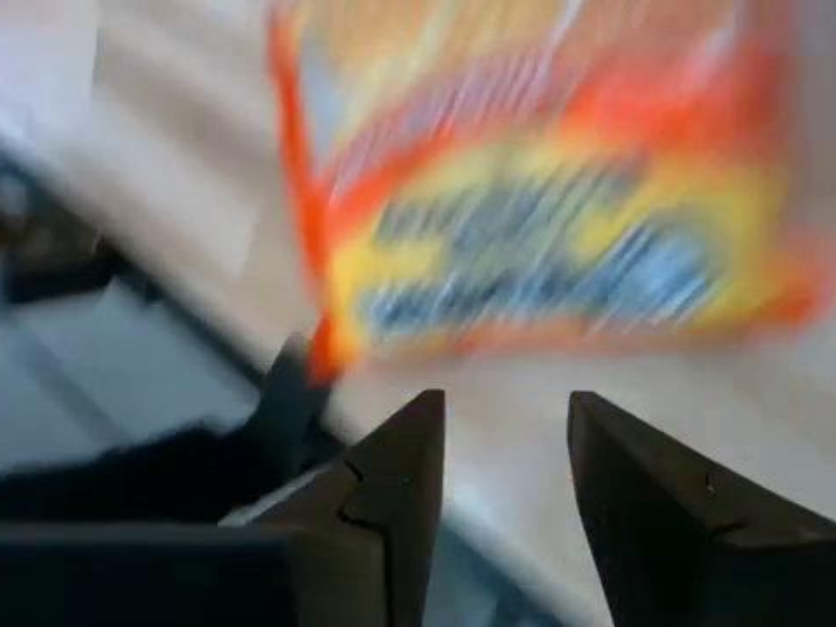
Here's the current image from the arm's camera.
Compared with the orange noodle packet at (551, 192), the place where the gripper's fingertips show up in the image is lower.
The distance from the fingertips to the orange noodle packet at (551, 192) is 0.062m.
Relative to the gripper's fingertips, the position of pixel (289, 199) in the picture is higher.
